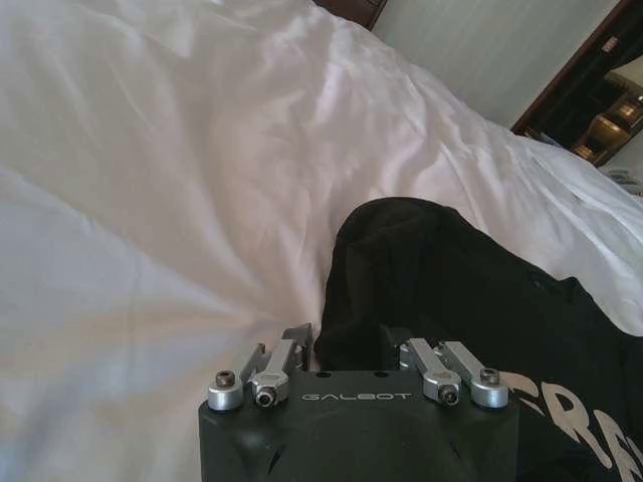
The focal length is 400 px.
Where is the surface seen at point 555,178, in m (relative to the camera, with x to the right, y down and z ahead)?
(0.723, -0.214, 1.230)

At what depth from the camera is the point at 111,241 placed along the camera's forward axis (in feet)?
0.58

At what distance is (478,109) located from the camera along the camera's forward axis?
3.41m

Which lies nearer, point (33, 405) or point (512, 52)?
point (33, 405)

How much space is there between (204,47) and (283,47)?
0.23 metres

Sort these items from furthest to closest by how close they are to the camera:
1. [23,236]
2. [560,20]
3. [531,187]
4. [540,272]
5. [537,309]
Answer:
[560,20]
[531,187]
[540,272]
[537,309]
[23,236]

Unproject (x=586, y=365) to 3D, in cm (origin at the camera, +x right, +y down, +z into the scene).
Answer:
(21.0, 9.5, 31.5)

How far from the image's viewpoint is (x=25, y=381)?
0.13 m

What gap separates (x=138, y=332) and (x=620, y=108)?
279.3 centimetres

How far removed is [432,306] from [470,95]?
11.679ft

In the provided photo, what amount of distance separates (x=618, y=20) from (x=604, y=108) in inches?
24.11

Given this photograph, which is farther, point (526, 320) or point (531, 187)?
point (531, 187)

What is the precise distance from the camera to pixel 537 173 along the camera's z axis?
42.62 inches

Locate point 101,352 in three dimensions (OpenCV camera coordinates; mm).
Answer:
(-84, 40, 150)

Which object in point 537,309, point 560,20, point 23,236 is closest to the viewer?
point 23,236

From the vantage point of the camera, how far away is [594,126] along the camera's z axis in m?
2.26

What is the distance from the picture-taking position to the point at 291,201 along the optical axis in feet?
1.00

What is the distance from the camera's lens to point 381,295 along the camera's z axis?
243 mm

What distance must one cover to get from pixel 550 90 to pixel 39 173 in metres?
3.81

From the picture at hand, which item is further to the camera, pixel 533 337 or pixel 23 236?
pixel 533 337

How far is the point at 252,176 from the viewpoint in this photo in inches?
11.71

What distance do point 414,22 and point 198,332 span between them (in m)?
3.49

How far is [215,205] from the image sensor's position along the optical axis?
0.24 meters
